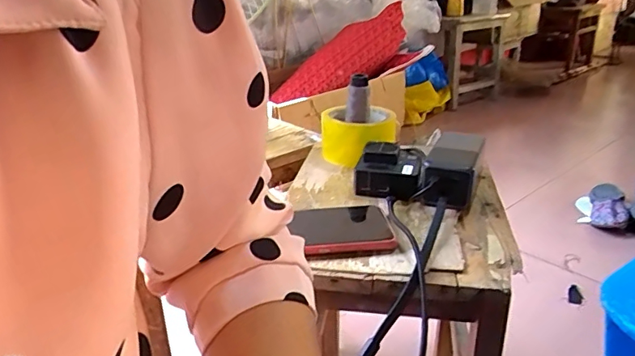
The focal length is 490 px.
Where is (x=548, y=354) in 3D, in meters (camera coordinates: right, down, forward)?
(0.565, 0.432, 1.197)

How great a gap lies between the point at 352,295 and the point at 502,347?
0.155 m

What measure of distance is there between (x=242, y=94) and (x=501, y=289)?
0.288 metres

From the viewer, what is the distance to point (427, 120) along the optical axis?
2248mm

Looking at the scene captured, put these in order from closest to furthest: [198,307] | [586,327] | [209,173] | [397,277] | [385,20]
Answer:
[209,173] → [198,307] → [397,277] → [586,327] → [385,20]

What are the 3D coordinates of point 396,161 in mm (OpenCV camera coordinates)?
(91, -19, 562)

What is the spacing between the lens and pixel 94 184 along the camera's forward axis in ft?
0.444

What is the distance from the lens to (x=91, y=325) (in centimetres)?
13.4

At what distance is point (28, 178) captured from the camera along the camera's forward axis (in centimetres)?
13.3

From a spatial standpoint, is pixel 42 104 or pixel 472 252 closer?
pixel 42 104

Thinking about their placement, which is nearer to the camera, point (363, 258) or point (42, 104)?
point (42, 104)

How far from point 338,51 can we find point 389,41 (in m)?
0.246

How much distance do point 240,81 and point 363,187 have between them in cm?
34.6

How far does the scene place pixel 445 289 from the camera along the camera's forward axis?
402mm

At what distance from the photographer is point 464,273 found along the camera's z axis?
16.21 inches

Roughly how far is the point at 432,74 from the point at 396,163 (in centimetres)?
186.0

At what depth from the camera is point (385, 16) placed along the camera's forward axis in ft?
6.681

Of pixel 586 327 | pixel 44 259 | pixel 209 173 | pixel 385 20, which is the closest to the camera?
pixel 44 259

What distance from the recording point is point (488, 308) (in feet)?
1.361

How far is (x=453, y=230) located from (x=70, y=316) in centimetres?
39.8

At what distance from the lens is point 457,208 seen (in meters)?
0.508

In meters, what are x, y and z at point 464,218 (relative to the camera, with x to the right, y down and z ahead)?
(0.151, 0.041, 0.502)

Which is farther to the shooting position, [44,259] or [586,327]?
[586,327]
